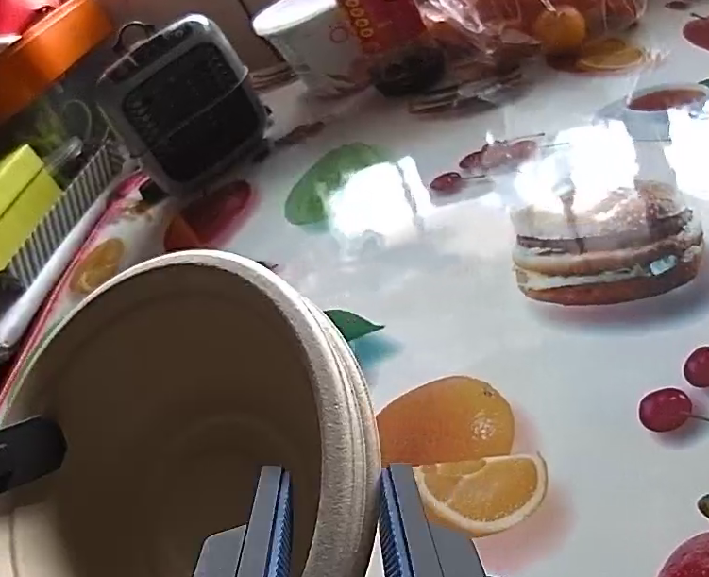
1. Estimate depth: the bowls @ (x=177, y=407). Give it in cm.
Roughly 17.9 cm
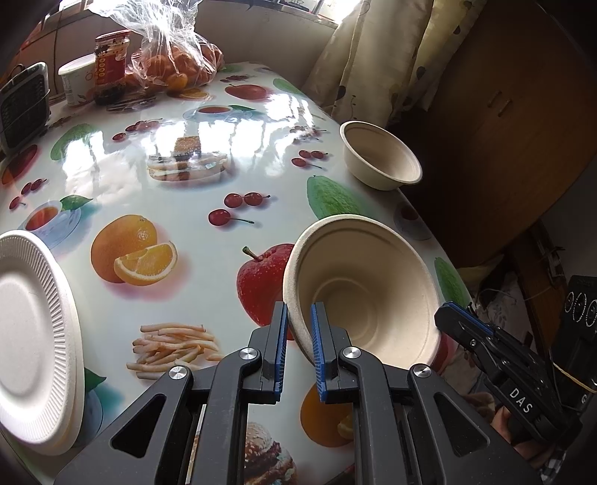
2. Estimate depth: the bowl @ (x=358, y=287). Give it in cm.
Roughly 19.3 cm
